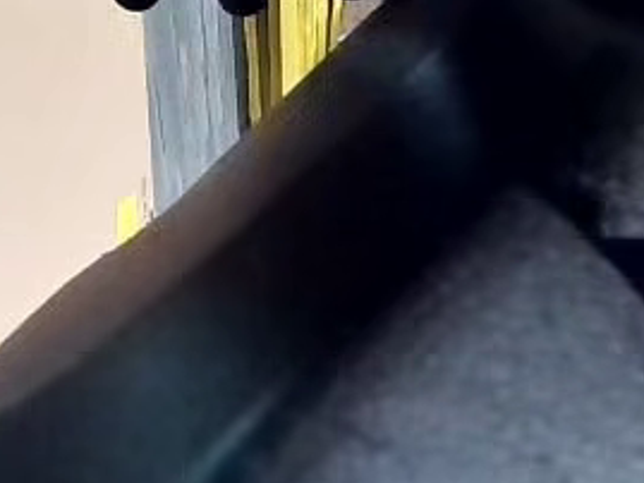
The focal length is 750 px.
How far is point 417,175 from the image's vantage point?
0.103 m

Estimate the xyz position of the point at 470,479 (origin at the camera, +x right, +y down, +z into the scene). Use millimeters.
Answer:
(18, 30, 99)

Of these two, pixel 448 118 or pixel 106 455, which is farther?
pixel 448 118

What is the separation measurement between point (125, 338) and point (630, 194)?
0.070m

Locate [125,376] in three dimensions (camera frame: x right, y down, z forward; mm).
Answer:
(-24, 16, 88)

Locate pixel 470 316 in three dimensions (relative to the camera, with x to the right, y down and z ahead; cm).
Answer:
(1.9, 1.0, 10.2)

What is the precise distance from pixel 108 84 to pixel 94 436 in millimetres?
386

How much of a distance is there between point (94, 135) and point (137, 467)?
0.377 metres

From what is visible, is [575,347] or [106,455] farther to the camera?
[575,347]

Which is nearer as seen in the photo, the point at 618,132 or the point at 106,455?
the point at 106,455

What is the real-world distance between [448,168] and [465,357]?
2.5 cm

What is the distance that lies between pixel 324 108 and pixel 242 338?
0.122 feet

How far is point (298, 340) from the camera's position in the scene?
9.4cm

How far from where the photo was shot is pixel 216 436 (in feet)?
0.286

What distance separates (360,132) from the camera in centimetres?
10.4

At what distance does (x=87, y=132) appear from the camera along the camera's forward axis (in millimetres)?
422

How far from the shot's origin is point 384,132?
10.4cm

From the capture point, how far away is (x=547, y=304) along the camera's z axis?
4.18 inches

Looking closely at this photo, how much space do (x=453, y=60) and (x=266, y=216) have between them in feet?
0.112

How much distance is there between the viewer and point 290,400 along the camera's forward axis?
92 mm

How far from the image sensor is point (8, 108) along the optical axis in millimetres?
347
